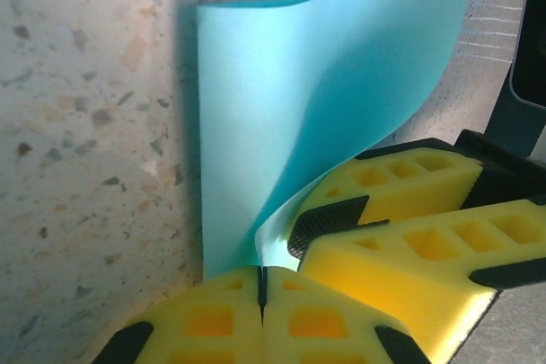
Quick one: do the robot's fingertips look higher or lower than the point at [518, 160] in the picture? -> lower
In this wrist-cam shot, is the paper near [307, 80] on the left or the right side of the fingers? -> right
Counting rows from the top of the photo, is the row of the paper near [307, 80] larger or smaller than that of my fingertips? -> smaller
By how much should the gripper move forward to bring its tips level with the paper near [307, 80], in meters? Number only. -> 0.018
